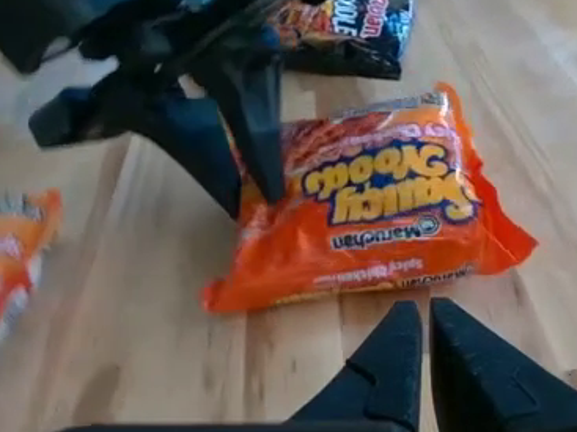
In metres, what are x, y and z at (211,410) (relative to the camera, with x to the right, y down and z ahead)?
(-0.031, 0.082, 0.219)

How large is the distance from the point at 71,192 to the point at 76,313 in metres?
0.104

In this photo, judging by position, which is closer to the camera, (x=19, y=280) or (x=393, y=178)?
(x=393, y=178)

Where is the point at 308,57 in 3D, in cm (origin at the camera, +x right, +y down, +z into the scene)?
(1.7, -11.9, 39.0)

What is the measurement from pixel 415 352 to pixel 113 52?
8.83 inches

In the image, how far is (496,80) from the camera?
343mm

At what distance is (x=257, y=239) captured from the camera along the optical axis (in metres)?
0.252

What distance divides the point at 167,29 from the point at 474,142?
18.1 cm

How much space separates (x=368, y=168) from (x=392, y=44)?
0.170 m

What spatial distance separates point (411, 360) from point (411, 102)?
0.227m

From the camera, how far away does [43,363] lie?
259 millimetres

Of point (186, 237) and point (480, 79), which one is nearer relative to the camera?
point (186, 237)

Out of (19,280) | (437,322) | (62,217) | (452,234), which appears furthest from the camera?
(62,217)

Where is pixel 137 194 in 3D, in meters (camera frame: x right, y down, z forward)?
(-0.091, -0.013, 0.337)

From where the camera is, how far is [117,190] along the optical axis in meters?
0.343

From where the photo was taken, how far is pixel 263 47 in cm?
24.7

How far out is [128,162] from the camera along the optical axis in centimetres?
36.4

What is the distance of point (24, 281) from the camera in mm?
278

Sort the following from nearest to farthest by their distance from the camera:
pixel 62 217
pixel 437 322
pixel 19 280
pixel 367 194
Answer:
pixel 437 322 < pixel 367 194 < pixel 19 280 < pixel 62 217

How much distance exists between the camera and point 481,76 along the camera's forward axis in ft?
1.153

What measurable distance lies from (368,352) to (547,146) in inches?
10.25

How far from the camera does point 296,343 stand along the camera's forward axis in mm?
233

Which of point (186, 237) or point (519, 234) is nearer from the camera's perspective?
point (519, 234)
